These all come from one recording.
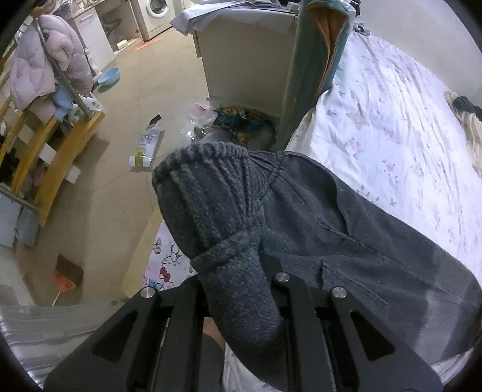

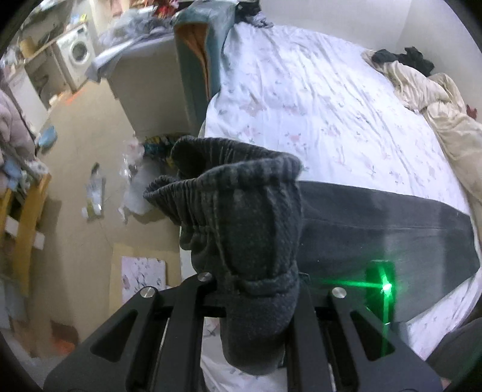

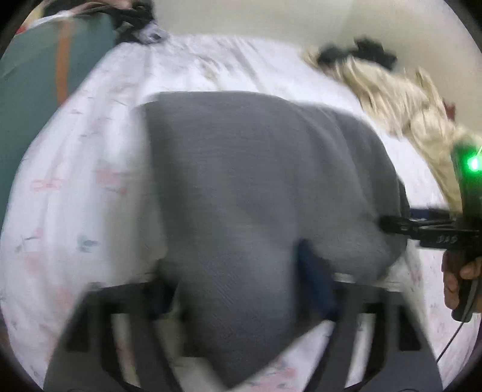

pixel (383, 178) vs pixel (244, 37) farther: Pixel (244, 37)
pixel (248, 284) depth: 7.6 centimeters
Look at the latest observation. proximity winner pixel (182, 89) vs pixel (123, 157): Pixel (123, 157)
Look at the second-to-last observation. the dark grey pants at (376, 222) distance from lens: 25.9 centimeters
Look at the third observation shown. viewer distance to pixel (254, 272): 7.9 centimeters
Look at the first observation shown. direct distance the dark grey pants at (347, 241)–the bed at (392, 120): 34.5 centimeters
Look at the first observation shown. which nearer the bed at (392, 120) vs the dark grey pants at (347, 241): The dark grey pants
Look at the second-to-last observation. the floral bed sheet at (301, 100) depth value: 40.8 centimeters
